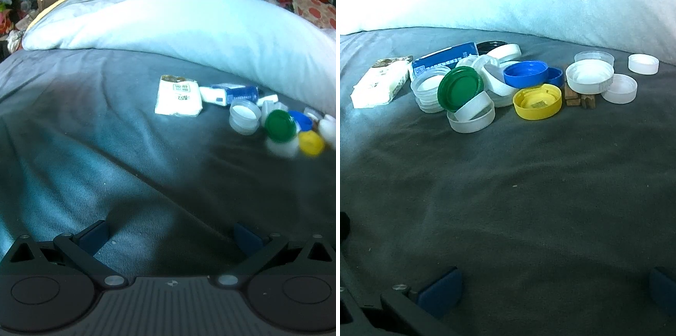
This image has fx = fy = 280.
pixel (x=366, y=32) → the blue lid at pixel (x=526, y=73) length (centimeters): 52.4
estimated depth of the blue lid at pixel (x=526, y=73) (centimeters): 26.8
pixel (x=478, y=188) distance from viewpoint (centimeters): 20.3
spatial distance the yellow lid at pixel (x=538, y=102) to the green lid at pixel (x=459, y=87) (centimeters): 7.0
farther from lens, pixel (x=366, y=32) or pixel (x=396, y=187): pixel (x=366, y=32)
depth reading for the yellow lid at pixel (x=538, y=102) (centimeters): 24.8
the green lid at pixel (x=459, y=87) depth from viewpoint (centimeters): 24.5
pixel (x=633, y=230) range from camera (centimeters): 16.3
